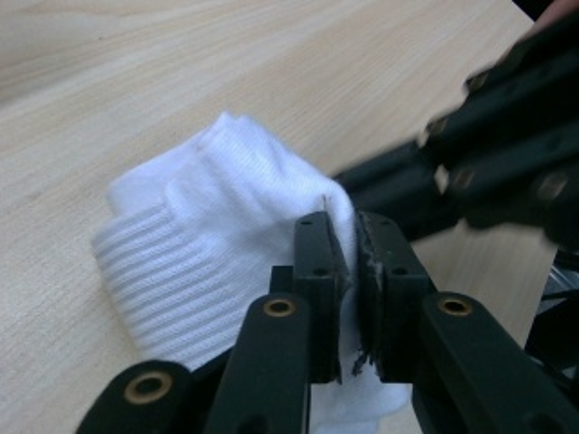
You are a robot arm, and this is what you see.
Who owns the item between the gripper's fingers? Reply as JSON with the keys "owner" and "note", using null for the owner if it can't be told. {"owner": null, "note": "The photo doesn't show who owns it."}
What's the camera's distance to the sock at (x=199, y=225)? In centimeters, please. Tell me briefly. The sock at (x=199, y=225) has a depth from the camera of 11.3 cm.
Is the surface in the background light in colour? Yes, the surface is light in colour.
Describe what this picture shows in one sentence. A black gripper is pinching a folded white sock with a ribbed cuff on a light wood-grain tabletop.
